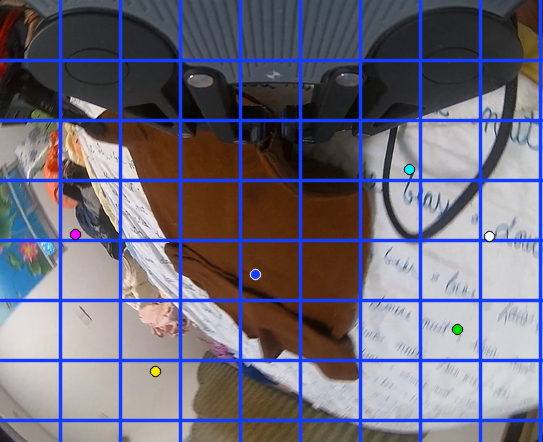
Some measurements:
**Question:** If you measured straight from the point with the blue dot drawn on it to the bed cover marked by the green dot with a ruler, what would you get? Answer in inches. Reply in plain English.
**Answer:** It's about 10.4 in.

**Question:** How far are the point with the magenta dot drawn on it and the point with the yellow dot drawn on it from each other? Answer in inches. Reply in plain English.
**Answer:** 60.7 in or so.

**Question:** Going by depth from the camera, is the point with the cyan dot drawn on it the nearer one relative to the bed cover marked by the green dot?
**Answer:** yes

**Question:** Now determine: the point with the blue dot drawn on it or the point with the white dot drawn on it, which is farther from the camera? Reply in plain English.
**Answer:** The point with the blue dot drawn on it, it's more distant.

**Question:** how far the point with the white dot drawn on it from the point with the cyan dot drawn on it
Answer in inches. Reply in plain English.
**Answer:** approx 2.8 in

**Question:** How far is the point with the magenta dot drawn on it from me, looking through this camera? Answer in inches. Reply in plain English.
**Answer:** It's roughly 73.0 in from the lens.

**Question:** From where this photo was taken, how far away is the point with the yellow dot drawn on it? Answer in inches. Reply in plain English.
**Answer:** That's 76.8 in.

